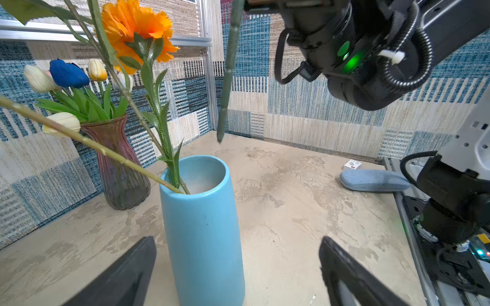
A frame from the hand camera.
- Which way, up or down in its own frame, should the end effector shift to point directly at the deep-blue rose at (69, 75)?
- Up
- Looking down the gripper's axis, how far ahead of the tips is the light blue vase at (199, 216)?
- 0.049 m
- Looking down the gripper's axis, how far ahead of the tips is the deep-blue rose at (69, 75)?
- 0.267 m
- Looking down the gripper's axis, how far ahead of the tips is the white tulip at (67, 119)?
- 0.199 m
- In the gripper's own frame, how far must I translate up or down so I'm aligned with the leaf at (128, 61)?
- 0.083 m up
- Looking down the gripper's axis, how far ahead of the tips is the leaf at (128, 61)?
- 0.137 m
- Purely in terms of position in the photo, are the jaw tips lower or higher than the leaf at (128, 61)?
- Lower
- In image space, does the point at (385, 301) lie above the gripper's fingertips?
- Nope
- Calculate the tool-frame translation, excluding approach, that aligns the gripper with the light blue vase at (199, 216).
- 0.030 m to the left; 0.031 m down
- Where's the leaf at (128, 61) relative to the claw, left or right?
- Left
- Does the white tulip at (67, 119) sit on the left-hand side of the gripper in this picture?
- Yep
